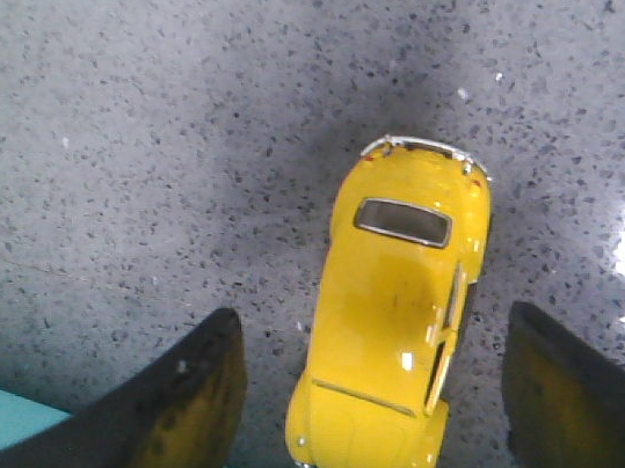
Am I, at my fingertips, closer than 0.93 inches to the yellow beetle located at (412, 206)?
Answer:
No.
